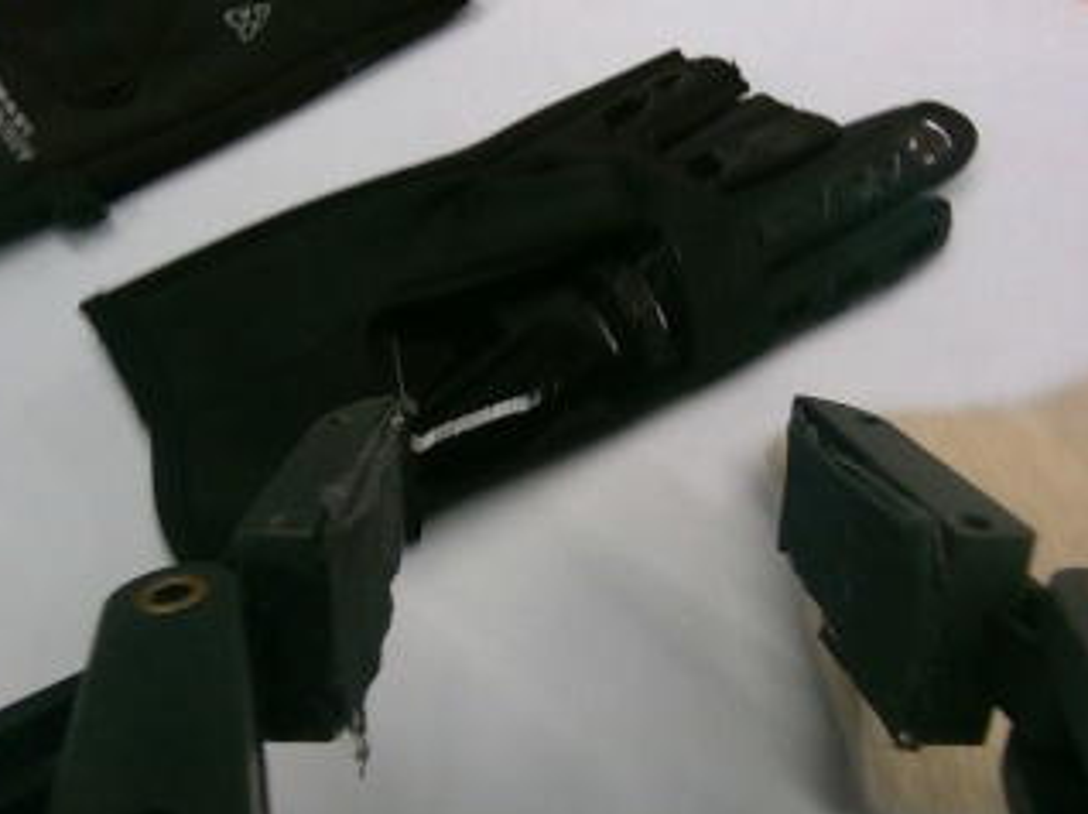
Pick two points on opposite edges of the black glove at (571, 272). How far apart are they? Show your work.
Real span ≈ 21.8 cm
Edges: (156, 445), (956, 113)
Span in the image = sqrt((956 - 156)^2 + (445 - 113)^2) = 866 px
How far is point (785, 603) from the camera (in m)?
0.15
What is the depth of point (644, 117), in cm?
19.7
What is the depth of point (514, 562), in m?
0.15
